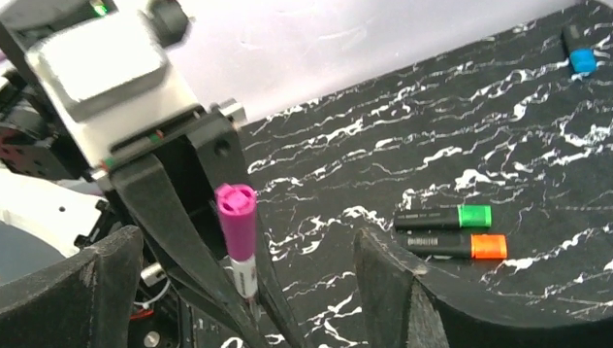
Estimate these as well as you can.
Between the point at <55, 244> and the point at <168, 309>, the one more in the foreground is the point at <55, 244>.
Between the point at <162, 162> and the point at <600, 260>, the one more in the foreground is the point at <162, 162>.
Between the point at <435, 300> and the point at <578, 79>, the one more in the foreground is the point at <435, 300>.
